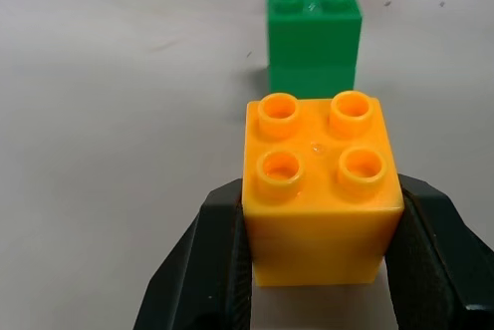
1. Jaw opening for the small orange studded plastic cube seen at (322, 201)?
0.031 m
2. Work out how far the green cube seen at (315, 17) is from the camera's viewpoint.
0.121 m
